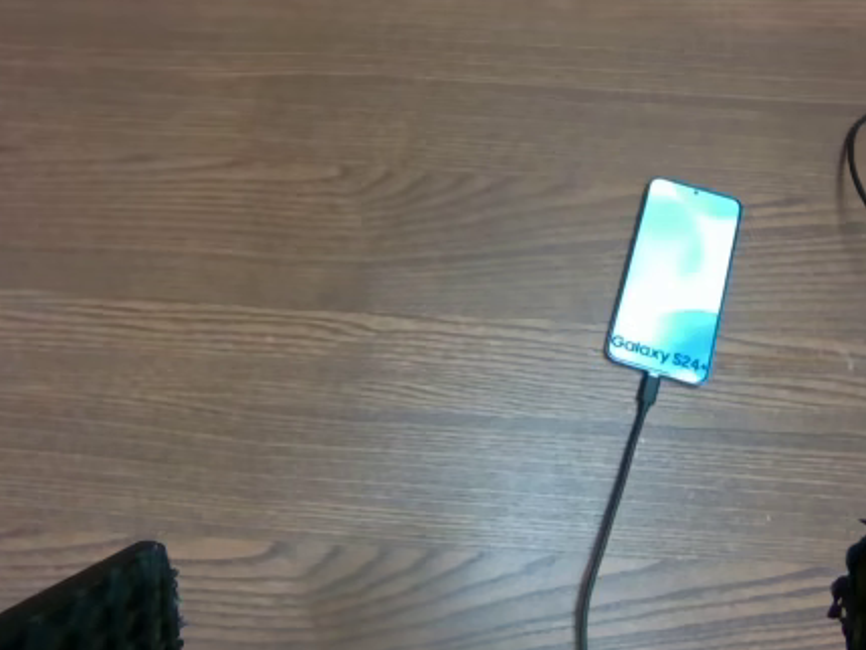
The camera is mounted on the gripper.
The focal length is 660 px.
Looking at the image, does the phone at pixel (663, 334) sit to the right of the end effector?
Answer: yes
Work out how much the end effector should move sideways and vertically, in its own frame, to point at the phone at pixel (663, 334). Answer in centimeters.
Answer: 12.4 cm right, 13.0 cm down
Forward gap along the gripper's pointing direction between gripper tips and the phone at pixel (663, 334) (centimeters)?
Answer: 36.1 cm
